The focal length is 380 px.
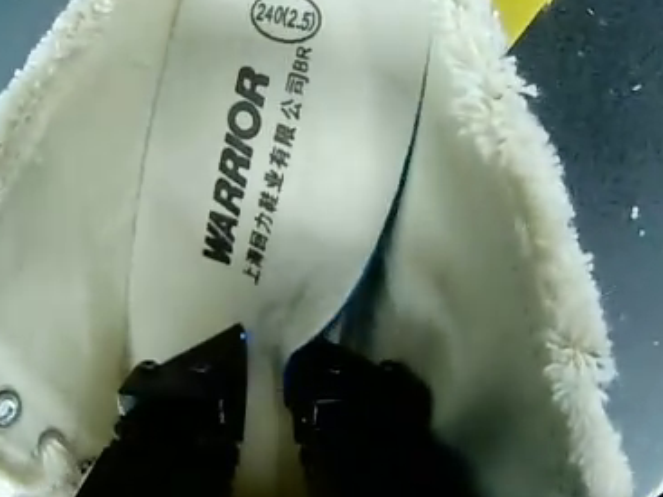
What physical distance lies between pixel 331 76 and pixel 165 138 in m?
0.04

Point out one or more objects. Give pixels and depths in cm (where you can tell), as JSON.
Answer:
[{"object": "shoe", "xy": [22, 275]}, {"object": "white printed insole", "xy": [273, 111], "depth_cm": 8.2}]

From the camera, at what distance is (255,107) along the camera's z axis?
0.08 metres

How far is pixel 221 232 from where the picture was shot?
91mm

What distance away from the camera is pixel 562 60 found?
0.08 metres

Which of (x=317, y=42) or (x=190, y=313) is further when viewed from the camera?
(x=190, y=313)

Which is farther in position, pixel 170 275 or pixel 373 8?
pixel 170 275

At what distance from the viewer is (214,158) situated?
0.279 feet

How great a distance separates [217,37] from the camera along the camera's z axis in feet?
0.25

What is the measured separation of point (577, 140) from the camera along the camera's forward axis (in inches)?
3.27

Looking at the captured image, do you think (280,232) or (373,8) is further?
(280,232)

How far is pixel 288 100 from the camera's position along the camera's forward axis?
8.1 centimetres

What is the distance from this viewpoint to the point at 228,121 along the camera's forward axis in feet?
0.27

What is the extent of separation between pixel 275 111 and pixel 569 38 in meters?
0.08

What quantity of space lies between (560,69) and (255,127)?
0.08 m

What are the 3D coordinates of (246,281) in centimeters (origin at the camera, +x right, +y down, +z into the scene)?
(-2.1, 0.8, 9.5)

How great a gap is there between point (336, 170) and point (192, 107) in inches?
1.47

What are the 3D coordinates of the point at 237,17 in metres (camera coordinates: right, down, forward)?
(-0.020, -0.053, 0.074)
